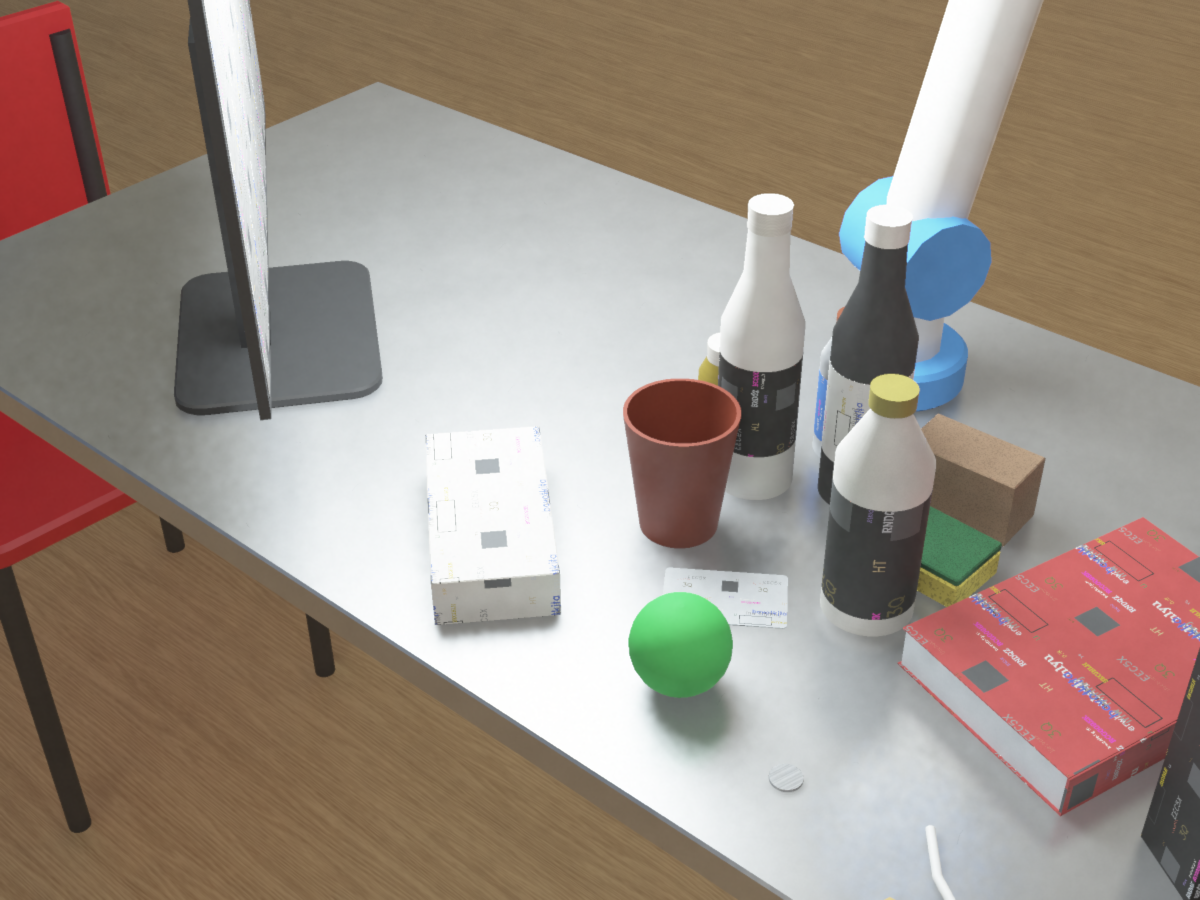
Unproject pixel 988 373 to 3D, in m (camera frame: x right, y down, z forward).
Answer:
(0.325, -0.064, 1.273)

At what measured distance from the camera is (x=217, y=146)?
0.935 m

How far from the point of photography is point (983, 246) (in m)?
1.163

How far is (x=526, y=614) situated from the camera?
1034 mm

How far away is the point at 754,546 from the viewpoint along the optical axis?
3.593 ft

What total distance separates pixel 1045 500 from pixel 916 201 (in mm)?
244

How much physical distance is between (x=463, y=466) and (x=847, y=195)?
2.307 meters

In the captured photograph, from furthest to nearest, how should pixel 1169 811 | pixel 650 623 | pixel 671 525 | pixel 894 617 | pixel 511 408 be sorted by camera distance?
pixel 511 408 > pixel 671 525 > pixel 894 617 > pixel 650 623 > pixel 1169 811

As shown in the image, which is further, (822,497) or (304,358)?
(304,358)

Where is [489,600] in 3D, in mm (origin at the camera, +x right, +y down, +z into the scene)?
(-74, 101, 1023)

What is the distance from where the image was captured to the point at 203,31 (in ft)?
2.926

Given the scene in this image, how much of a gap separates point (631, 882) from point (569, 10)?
289.2 centimetres

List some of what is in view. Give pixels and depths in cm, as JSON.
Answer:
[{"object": "book", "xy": [1071, 662], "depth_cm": 95.2}, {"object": "box", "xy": [982, 478], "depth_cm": 107.5}]

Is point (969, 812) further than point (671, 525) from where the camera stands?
No

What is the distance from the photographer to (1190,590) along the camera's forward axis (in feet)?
3.298

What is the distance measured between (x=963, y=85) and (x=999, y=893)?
1.868 ft

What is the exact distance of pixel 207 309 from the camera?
1346mm

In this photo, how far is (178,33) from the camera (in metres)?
4.036
